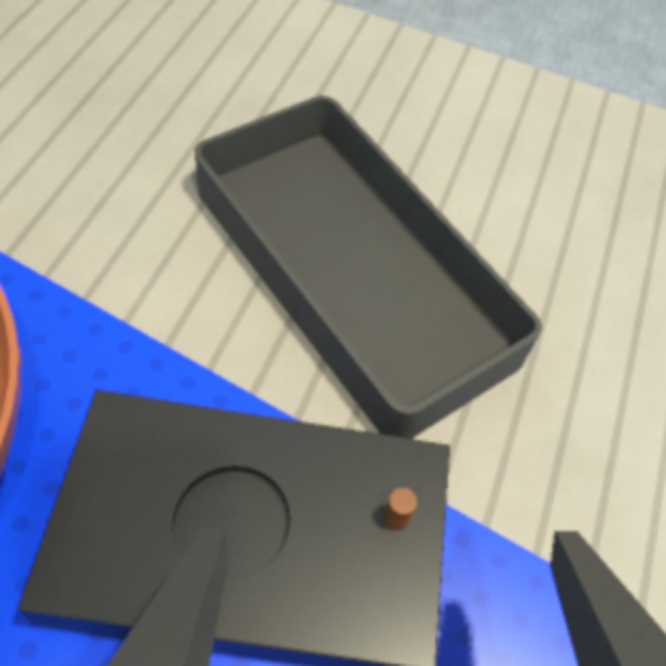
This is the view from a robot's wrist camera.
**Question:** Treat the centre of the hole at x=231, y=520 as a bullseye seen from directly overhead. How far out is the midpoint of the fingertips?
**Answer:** 0.04 m

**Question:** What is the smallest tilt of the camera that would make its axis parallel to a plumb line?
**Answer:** 33°

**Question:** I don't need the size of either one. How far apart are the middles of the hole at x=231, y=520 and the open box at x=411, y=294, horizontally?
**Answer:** 0.11 m

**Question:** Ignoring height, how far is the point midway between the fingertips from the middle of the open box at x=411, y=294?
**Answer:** 0.12 m

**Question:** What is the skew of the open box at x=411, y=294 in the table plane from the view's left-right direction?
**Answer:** 56°

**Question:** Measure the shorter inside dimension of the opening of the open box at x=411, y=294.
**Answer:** 0.06 m

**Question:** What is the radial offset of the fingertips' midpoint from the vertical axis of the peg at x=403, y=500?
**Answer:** 0.02 m

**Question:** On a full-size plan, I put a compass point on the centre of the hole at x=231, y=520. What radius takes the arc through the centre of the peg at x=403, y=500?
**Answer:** 0.05 m

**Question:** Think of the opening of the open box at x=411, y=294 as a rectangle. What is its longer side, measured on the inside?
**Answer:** 0.13 m

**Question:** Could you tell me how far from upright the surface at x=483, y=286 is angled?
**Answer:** 0°

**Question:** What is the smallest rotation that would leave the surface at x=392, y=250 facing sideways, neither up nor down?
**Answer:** 90°

